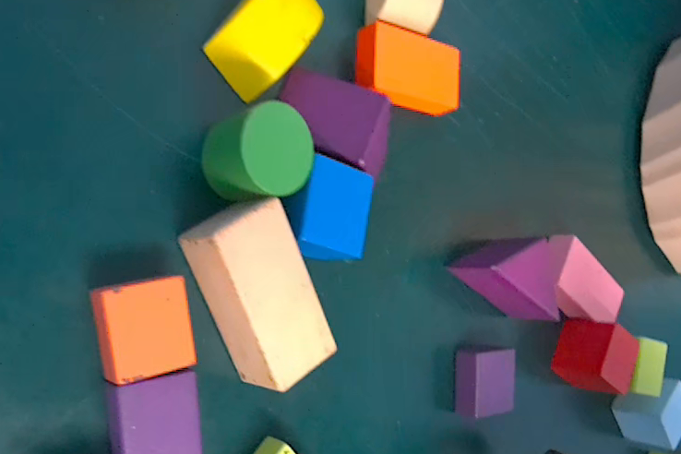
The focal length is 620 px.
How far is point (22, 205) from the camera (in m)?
0.198
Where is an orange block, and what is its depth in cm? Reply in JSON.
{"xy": [409, 66], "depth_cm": 26.3}
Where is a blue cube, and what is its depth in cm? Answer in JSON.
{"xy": [328, 209], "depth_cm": 22.7}
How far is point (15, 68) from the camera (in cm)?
19.4
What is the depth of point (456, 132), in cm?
30.0
